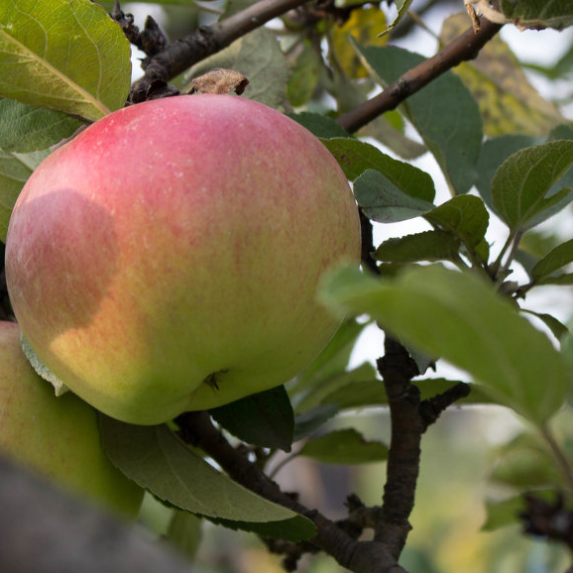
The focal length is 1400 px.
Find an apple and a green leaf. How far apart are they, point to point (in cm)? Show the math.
Apple: pixel (178, 255), depth ≈ 31.8 cm
Green leaf: pixel (461, 330), depth ≈ 26.4 cm
Offset across the image ≈ 5.6 cm
Depth offset = 31.8 - 26.4 = 5.4 cm
Distance = √(offset across the image² + depth offset²) = √(5.6² + 5.4²) = 7.8 cm
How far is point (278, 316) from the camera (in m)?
0.328
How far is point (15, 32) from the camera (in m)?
0.354
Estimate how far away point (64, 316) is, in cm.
33.2
